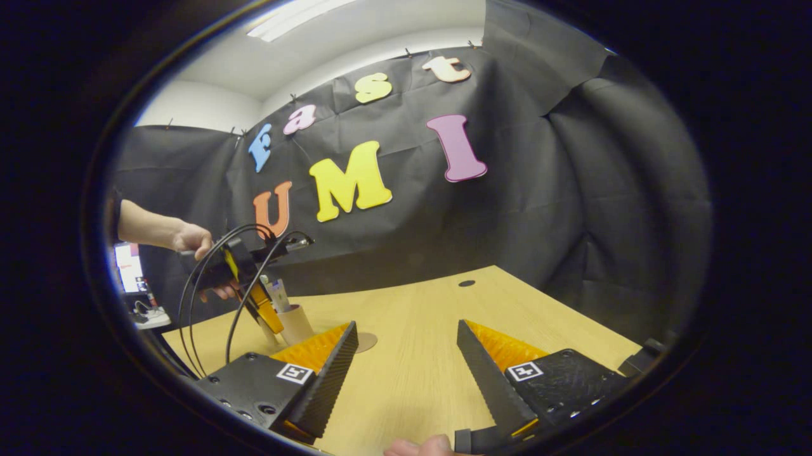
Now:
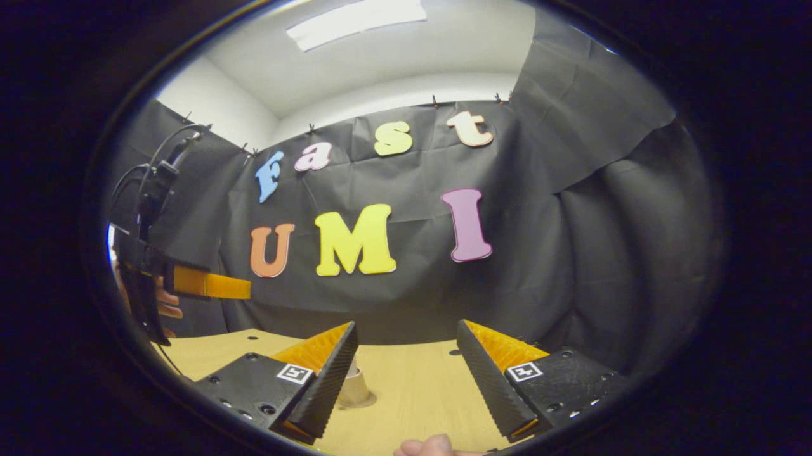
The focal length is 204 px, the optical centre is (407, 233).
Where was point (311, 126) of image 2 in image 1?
[292, 96]
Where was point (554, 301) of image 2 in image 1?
[563, 221]
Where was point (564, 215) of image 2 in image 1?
[556, 135]
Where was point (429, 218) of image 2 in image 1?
[417, 145]
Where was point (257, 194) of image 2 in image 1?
[252, 166]
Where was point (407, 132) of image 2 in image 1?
[385, 80]
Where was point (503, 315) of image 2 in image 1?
[511, 238]
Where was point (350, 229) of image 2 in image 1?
[343, 170]
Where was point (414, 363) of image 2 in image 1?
[423, 294]
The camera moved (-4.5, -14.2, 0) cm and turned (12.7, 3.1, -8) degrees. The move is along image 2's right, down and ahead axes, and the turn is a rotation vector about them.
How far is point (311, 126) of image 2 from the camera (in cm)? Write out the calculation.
Same point in image 1: (292, 96)
Lens distortion: too large to triangulate
Estimated depth ≈ 119.2 cm
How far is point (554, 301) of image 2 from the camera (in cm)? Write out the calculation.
Same point in image 1: (563, 221)
Lens distortion: too large to triangulate
Estimated depth ≈ 59.8 cm
